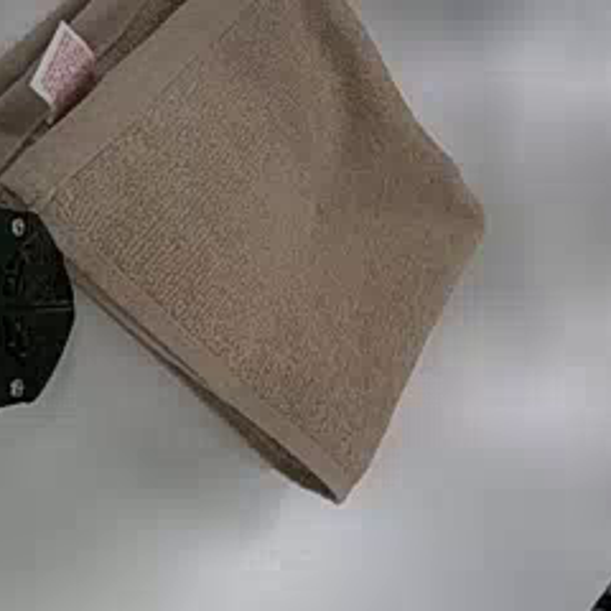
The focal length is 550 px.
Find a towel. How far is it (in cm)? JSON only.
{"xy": [283, 217], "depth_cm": 25.9}
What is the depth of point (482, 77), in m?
0.394
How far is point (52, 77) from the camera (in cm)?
19.6
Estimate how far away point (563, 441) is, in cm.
47.4
